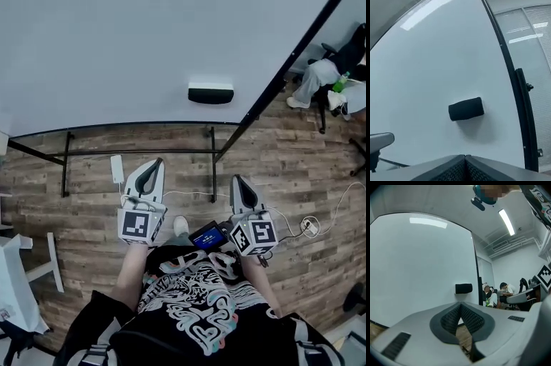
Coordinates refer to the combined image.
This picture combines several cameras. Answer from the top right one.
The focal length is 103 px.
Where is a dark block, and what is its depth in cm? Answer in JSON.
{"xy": [466, 109], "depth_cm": 29.0}
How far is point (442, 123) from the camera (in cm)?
36.0
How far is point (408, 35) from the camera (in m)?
0.436
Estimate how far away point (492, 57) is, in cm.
30.0
